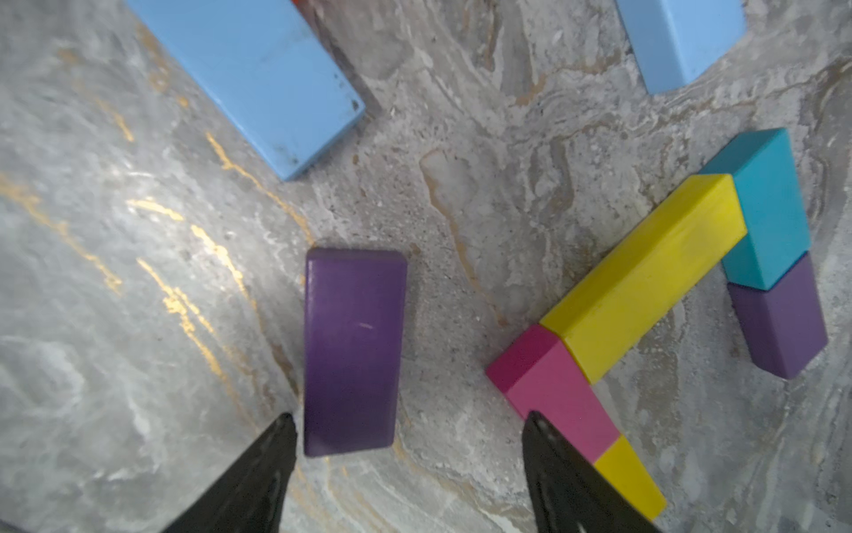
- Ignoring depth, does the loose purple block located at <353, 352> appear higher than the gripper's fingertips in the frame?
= yes
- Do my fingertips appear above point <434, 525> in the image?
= yes
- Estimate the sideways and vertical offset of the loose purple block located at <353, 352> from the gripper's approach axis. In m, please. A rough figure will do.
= 0.02 left, 0.02 up
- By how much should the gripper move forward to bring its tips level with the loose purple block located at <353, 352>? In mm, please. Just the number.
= 9
